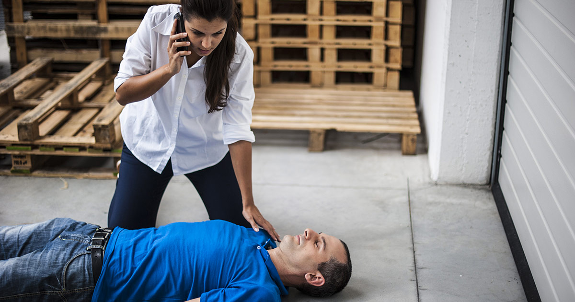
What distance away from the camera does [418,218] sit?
4156 mm

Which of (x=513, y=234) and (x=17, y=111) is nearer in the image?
(x=513, y=234)

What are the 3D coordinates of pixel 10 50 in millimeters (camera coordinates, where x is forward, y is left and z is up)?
(6320, 3224, 1175)

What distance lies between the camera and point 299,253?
2936mm

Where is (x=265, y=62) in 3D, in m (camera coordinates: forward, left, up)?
(6.24, 0.26, 1.02)

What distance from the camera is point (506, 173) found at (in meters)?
4.18

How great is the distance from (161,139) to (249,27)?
3.06 metres

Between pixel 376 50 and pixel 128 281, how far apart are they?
4.18m

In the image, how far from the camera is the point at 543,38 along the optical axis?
3.29 meters

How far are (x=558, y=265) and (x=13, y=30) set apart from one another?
5818 mm

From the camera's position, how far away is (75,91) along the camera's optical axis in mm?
5441

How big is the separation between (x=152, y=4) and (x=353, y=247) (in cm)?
380

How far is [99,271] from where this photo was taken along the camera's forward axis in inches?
110

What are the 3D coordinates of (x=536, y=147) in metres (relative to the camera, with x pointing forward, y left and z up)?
(3.33, -1.53, 0.02)

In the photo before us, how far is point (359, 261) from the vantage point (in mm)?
3605

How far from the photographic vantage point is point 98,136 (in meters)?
4.64

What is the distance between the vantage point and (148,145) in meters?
3.37

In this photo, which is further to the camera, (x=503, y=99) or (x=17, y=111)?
(x=17, y=111)

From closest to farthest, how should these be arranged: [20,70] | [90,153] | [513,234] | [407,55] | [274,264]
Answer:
[274,264], [513,234], [90,153], [20,70], [407,55]

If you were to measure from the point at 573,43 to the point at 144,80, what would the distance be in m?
2.21

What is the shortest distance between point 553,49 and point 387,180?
6.64 feet

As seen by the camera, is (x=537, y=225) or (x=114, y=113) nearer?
(x=537, y=225)

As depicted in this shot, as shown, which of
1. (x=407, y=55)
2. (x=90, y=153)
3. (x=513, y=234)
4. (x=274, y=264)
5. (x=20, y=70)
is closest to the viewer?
(x=274, y=264)
